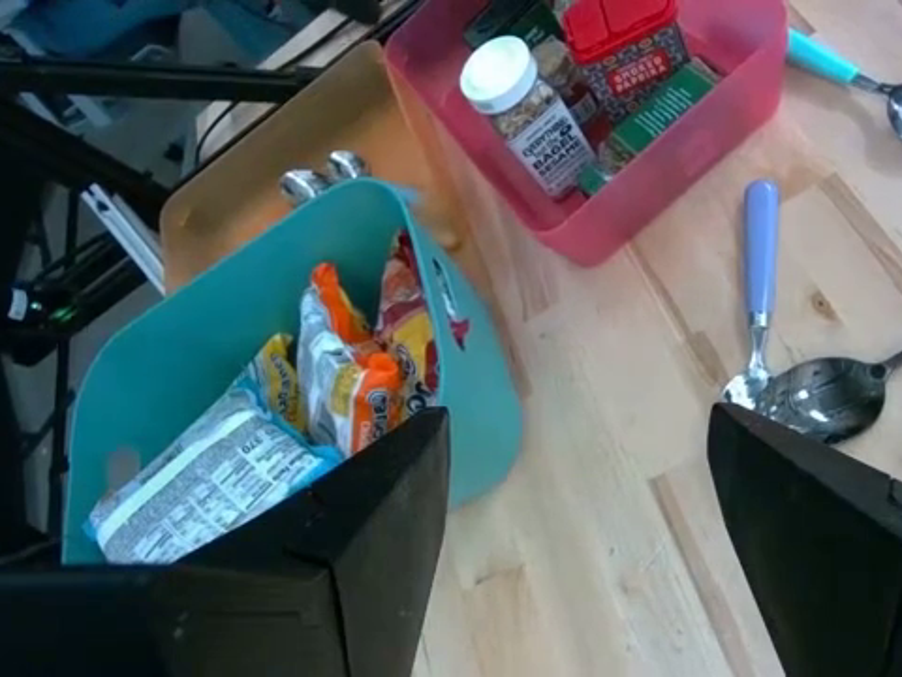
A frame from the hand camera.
The horizontal direction the teal bin at (168, 365) must move in the image to reach the silver spoon at (824, 397) is right.
the on-screen vertical direction for getting the pink bin at (735, 29) to the silver spoon at (824, 397) is down
The side of the image the pink bin at (735, 29) must move toward to reach the teal bin at (168, 365) is the left.
In this shot, the vertical image direction of the pink bin at (735, 29) with respect to the teal bin at (168, 365) is up.
